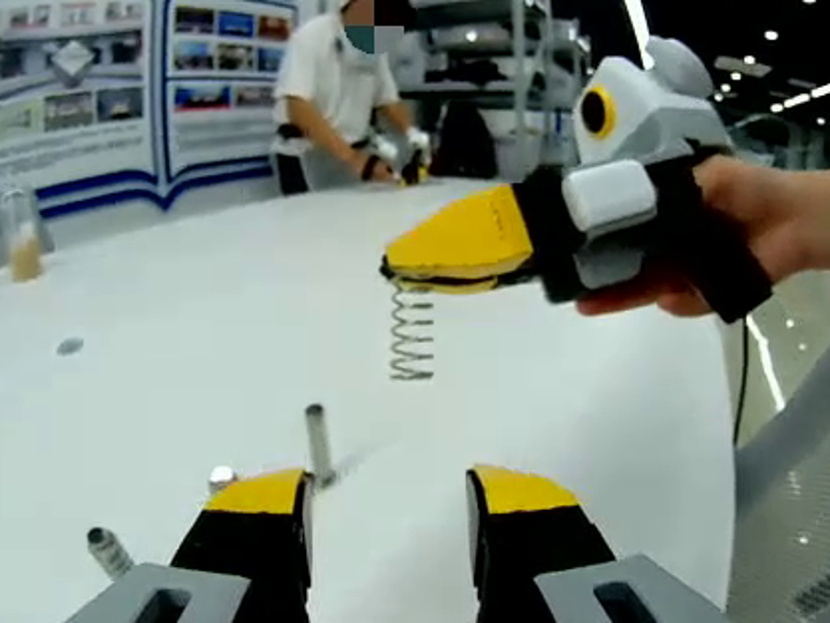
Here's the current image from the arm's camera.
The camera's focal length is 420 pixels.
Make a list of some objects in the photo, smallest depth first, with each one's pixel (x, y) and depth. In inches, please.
1. metal cylinder: [106, 550]; 4.8 in
2. metal cylinder: [317, 428]; 8.8 in
3. clear plastic bottle: [18, 219]; 22.2 in
4. black backpack: [466, 148]; 94.9 in

